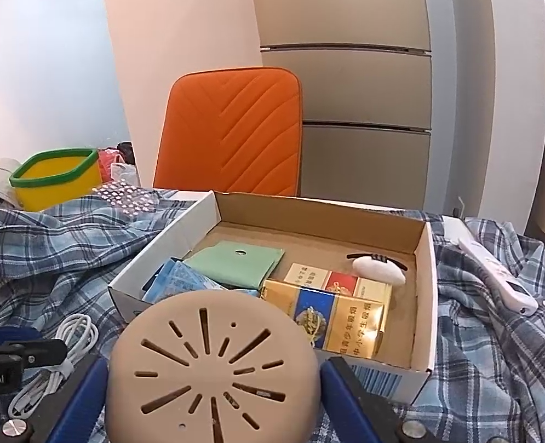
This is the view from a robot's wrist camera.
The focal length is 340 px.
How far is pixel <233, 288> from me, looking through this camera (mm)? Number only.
259
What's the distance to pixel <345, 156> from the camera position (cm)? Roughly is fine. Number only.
106
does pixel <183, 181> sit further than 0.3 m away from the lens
yep
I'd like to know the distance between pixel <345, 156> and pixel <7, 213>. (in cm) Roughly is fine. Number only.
96
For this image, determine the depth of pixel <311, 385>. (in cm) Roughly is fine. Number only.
10
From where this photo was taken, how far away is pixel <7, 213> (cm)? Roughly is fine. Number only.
29
